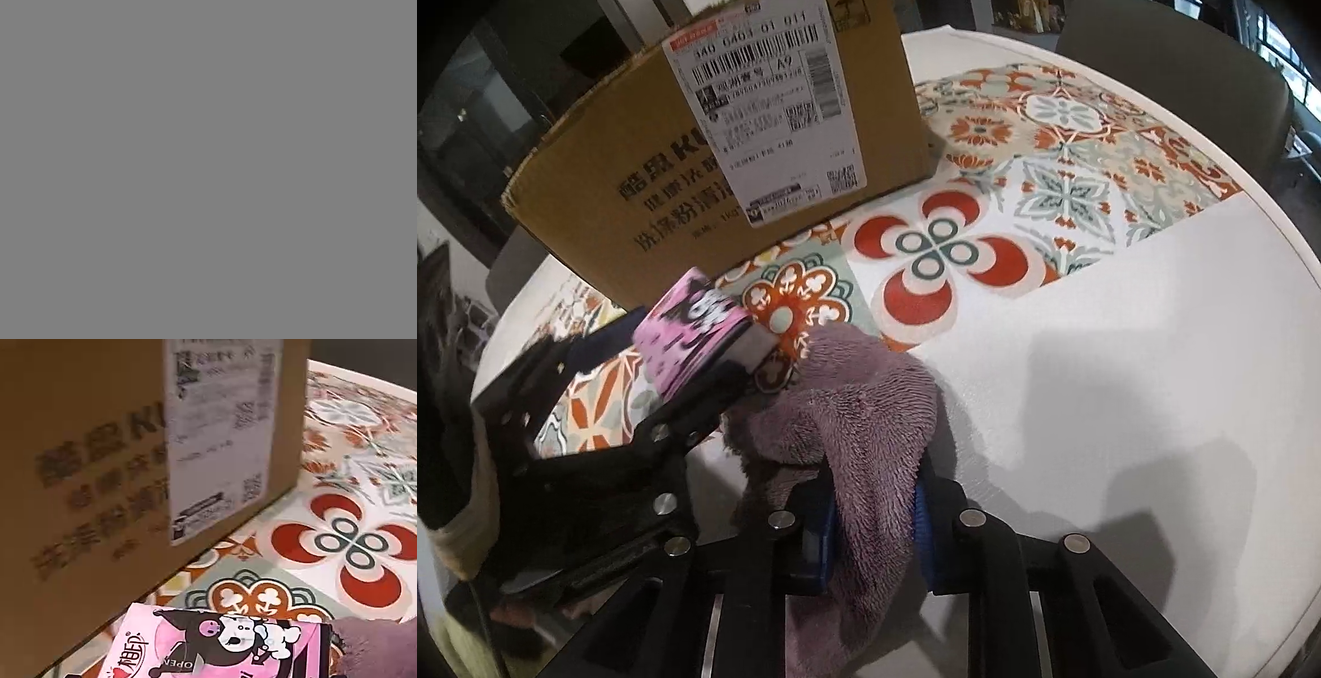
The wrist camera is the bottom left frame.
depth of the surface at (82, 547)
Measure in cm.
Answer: About 14.1 cm from the camera.
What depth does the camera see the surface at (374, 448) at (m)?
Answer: 0.301 m from the camera.
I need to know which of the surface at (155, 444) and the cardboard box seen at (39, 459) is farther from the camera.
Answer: That's the surface at (155, 444).
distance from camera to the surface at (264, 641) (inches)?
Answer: 4.3 in from the camera.
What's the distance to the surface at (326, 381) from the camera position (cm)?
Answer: It's roughly 44.2 cm from the lens.
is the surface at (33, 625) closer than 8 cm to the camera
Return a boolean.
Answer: False
